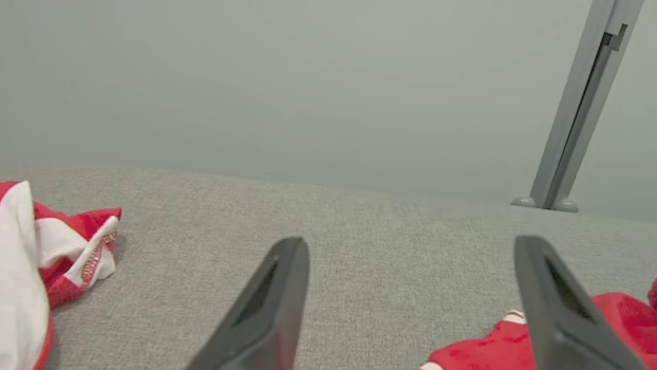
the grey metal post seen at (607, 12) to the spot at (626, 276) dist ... 16.2 inches
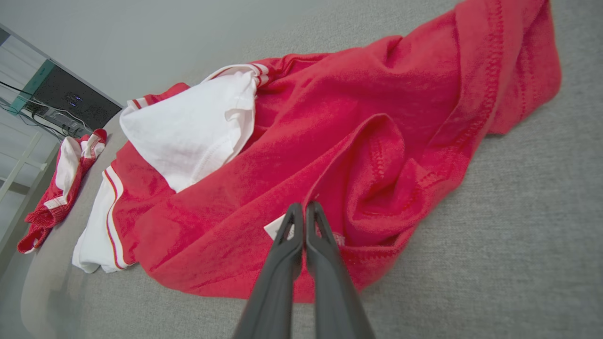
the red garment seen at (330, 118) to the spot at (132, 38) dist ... 33.1 inches
